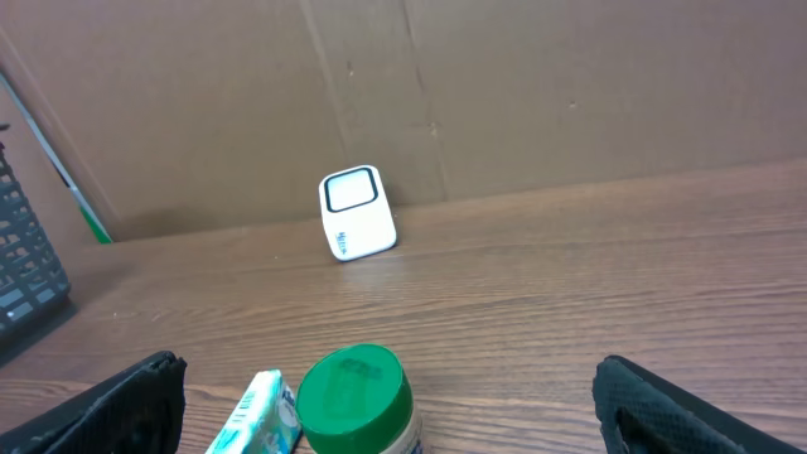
### In the hand cam, gripper up or down to aim squarely at the pale green packet at x=261, y=428? Answer in JSON.
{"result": "down"}

### Going 5.8cm along the direction the fingers point: short of the pale green packet at x=261, y=428 still? Answer in JSON.
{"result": true}

### Should the hand be moved left or right to match up with the pale green packet at x=261, y=428? Answer in JSON.
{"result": "left"}

